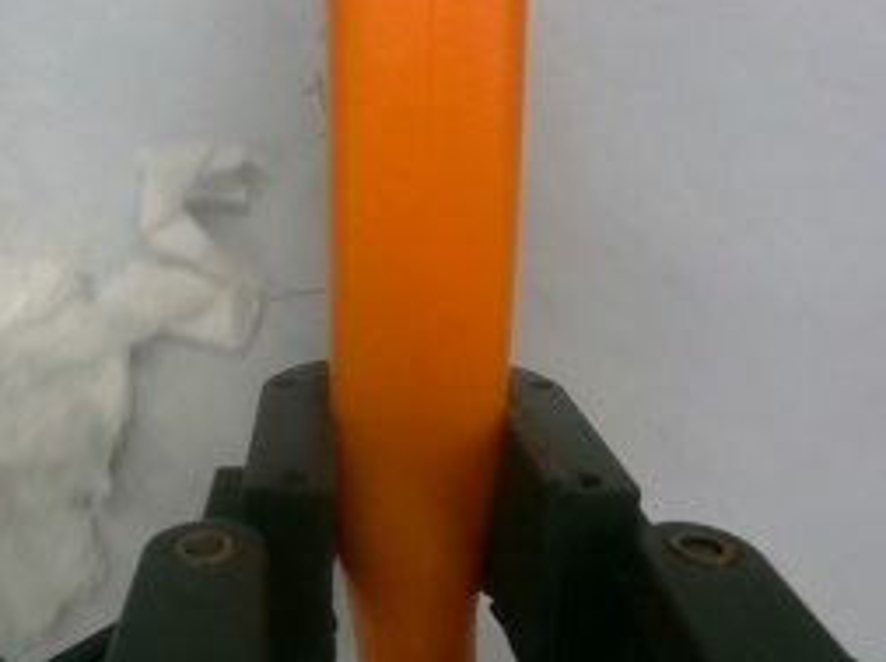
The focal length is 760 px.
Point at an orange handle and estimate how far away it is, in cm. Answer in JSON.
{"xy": [425, 19], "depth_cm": 7.9}
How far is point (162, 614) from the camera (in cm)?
6.2
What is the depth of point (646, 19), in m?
0.173
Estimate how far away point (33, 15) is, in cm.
18.3
